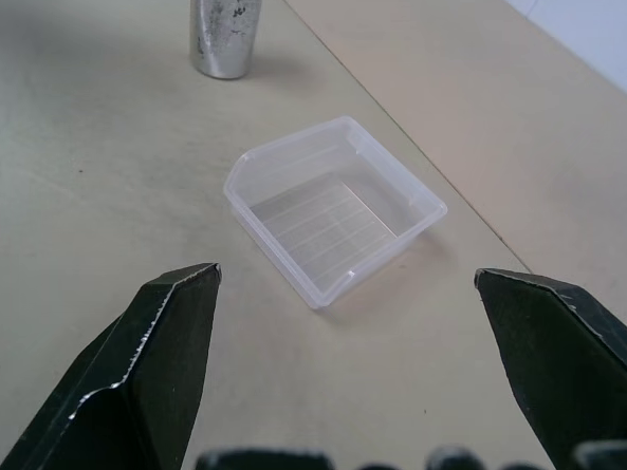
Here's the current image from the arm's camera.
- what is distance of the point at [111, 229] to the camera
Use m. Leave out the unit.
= 0.262
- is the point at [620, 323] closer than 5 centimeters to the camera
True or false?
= False.
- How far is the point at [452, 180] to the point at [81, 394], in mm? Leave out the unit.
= 359
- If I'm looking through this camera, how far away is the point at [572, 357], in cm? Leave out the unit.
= 6.8
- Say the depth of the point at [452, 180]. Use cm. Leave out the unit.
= 37.2
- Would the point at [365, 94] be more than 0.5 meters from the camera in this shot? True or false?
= False.
